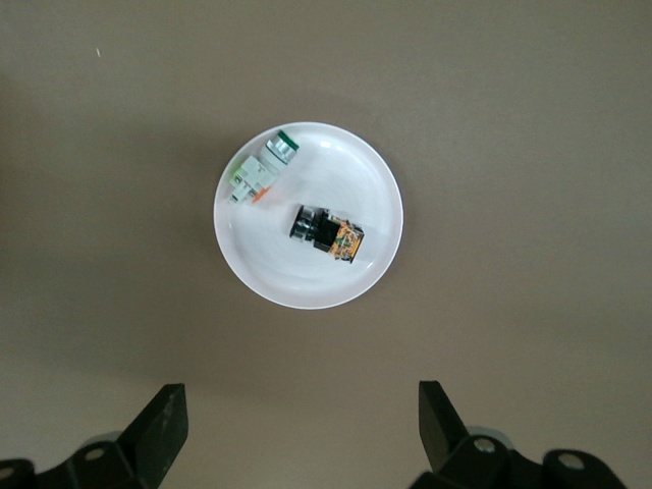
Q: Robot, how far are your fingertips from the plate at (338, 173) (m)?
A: 0.254 metres
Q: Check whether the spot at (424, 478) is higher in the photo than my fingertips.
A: no
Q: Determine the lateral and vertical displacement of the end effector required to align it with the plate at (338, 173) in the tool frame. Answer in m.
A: 0.023 metres right, then 0.104 metres up
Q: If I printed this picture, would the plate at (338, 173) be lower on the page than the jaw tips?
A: no
